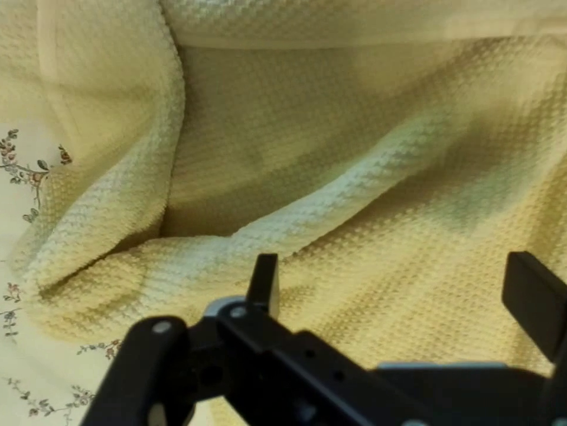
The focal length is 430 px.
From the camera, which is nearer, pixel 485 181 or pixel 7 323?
pixel 485 181

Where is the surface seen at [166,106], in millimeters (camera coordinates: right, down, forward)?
(-61, -56, 232)

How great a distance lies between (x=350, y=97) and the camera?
0.217 meters

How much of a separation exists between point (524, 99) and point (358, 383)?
181 millimetres

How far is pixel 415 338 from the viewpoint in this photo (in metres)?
0.238

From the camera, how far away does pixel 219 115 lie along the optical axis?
233mm

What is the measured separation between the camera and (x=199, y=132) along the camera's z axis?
0.788ft

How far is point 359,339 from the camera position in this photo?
239 mm

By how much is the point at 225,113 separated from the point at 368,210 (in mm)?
91

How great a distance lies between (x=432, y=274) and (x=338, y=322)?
0.058m

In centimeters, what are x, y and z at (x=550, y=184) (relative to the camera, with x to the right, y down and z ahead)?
(13.7, -1.4, 21.4)

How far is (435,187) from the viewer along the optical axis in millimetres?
218

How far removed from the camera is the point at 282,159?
22.8cm

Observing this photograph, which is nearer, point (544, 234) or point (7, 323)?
point (544, 234)

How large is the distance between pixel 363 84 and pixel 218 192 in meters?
0.097

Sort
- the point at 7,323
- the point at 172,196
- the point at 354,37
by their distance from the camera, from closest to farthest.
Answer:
the point at 354,37 < the point at 172,196 < the point at 7,323

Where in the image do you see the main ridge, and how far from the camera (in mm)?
(340, 204), 212 mm

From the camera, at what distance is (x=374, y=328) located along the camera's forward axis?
23.7 centimetres
